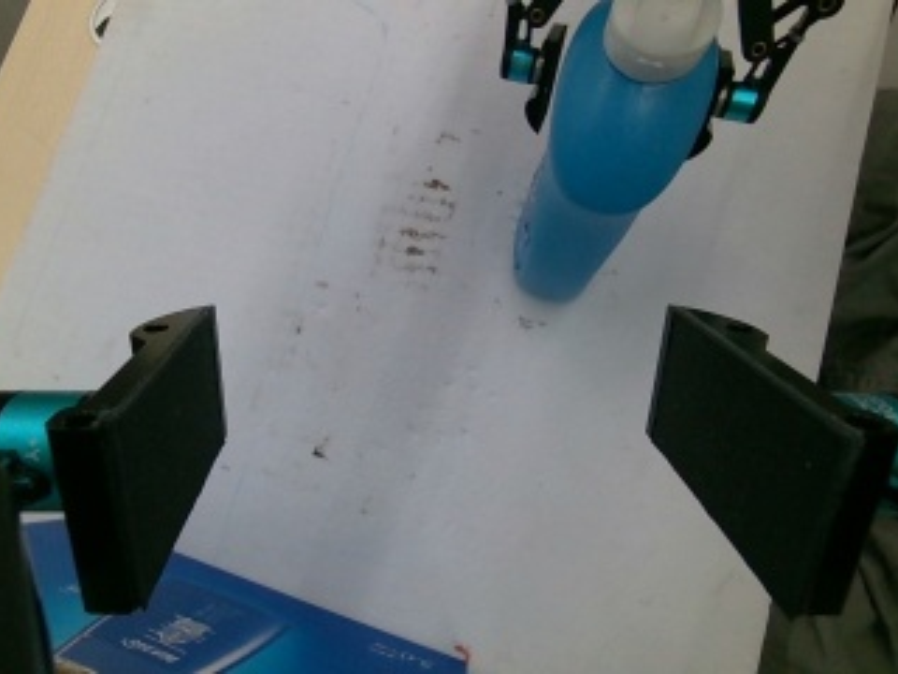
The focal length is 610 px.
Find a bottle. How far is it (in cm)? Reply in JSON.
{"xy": [630, 110], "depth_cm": 20.2}
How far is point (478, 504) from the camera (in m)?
0.346
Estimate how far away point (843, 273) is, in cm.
36.5
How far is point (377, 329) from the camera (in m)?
0.371
